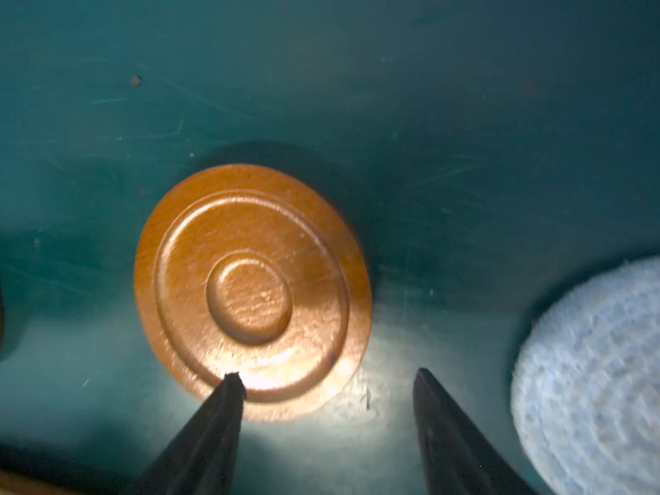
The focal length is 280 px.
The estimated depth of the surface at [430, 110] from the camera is 10 centimeters.
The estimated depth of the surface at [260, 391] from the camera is 13 centimeters.
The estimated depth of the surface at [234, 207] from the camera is 12 centimeters.
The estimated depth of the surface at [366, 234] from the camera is 12 centimeters.
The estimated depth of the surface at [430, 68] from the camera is 10 centimeters.
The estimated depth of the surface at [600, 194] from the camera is 10 centimeters.
